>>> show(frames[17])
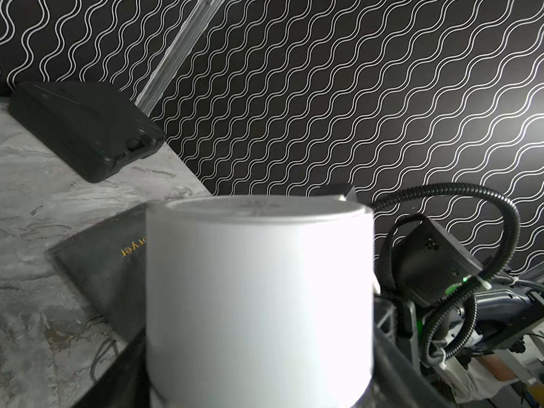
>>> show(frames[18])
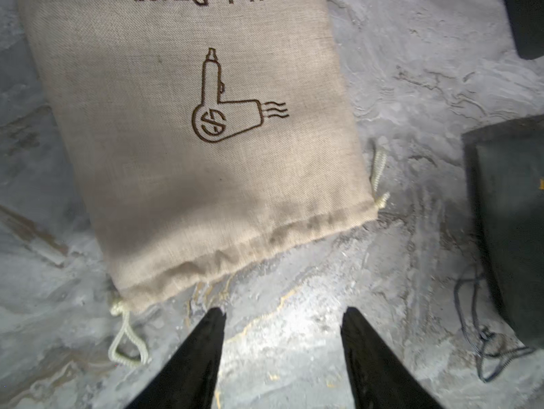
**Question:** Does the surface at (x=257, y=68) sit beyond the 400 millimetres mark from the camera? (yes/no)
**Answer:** No

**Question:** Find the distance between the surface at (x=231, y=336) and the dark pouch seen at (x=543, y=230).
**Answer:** 323 millimetres

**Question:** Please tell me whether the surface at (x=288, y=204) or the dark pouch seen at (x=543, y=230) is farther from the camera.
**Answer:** The dark pouch seen at (x=543, y=230)

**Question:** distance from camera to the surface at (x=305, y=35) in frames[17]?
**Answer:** 623 millimetres

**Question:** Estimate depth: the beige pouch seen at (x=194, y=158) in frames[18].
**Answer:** 166 millimetres

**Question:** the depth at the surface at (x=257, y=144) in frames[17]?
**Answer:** 729 millimetres

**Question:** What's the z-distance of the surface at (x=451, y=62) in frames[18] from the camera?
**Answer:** 240 millimetres

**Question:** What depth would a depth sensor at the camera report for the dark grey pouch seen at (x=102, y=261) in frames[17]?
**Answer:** 356 millimetres

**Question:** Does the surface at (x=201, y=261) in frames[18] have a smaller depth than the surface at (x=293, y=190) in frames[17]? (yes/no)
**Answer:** Yes

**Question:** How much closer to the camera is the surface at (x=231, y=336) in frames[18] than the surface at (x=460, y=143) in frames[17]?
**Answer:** 415 millimetres

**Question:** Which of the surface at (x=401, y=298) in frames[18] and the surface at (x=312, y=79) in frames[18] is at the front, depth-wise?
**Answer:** The surface at (x=312, y=79) in frames[18]

